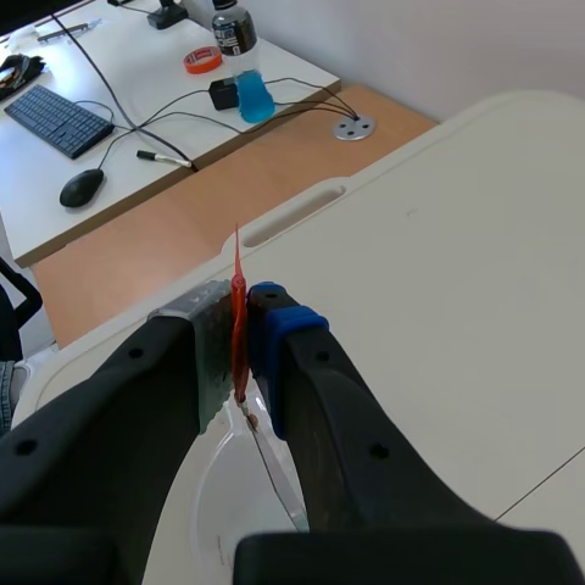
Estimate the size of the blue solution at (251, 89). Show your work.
True size ≈ 9.6 cm
Opposite edges: (246, 71), (261, 121)
Size in pixels = √((261 − 246)² + (121 − 71)²) = 52 px
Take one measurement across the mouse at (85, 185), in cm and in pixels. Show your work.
True size ≈ 9.8 cm
Opposite edges: (65, 206), (100, 170)
Size in pixels = √((100 − 65)² + (206 − 170)²) = 50 px
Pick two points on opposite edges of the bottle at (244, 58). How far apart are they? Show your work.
True size ≈ 5.8 cm
Opposite edges: (228, 64), (258, 54)
Size in pixels = √((258 − 228)² + (64 − 54)²) = 32 px
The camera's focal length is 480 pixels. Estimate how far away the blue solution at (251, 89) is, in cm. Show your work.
Distance from the camera = focal length × true size / size in pixels = 480 × 9.6 / 52 = 88.6 cm
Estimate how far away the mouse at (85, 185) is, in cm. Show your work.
Distance from the camera = focal length × true size / size in pixels = 480 × 9.8 / 50 = 94.1 cm
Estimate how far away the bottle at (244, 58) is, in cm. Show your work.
Distance from the camera = focal length × true size / size in pixels = 480 × 5.8 / 32 = 87.0 cm
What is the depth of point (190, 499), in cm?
28.3
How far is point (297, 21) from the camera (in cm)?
102.4
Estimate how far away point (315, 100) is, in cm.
96.3
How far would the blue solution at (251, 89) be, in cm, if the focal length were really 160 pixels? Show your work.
Distance from the camera = focal length × true size / size in pixels = 160 × 9.6 / 52 = 29.5 cm
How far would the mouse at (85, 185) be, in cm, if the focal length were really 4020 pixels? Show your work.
Distance from the camera = focal length × true size / size in pixels = 4020 × 9.8 / 50 = 787.9 cm
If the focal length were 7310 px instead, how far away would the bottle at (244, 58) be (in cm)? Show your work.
Distance from the camera = focal length × true size / size in pixels = 7310 × 5.8 / 32 = 1324.9 cm
